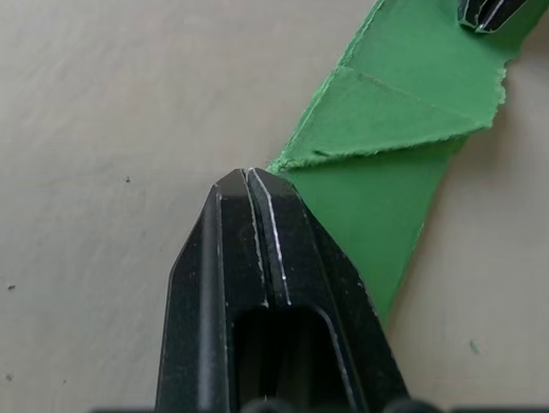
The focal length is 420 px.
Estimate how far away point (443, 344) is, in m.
0.094
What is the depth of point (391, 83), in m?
0.117
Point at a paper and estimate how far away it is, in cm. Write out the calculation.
Position in the image: (412, 86)
Edges: (335, 69), (464, 138)
Size in the image = sqrt((464 - 335)**2 + (138 - 69)**2) = 146 px
Physical size ~ 3.9 cm
Distance = focal length * physical size / size in the image = 420 * 3.9 / 146 = 11.2 cm
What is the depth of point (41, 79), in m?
0.110
